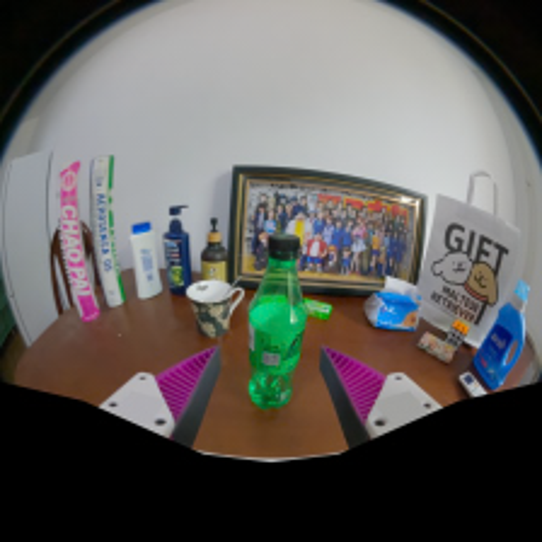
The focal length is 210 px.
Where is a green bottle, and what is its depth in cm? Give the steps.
Position in the image: (277, 313)
Endpoints: (250, 321), (306, 321)
Apparent span = 306 - 250 = 56 px
Real span: about 5.7 cm
Distance = focal length * real span / apparent span = 210 * 5.7 / 56 = 21.4 cm
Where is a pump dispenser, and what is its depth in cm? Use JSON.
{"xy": [175, 240], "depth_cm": 49.4}
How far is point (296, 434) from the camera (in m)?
0.221
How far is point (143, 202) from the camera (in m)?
0.635
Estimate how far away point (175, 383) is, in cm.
9.6
